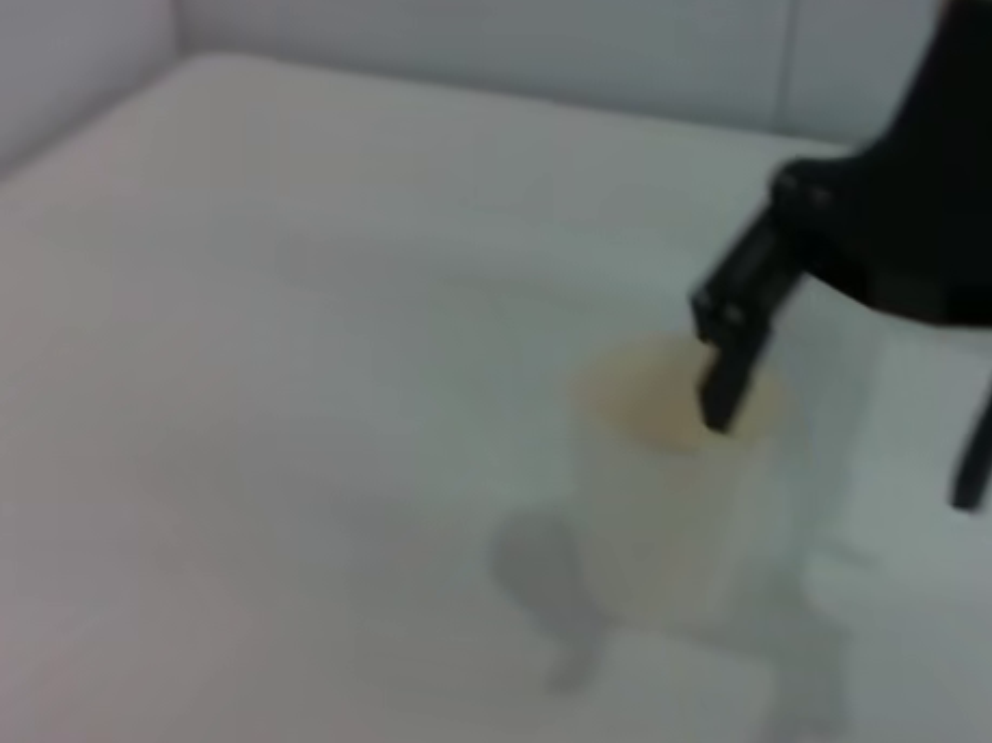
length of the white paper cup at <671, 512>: 96 mm.
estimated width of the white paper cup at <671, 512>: 61 mm.
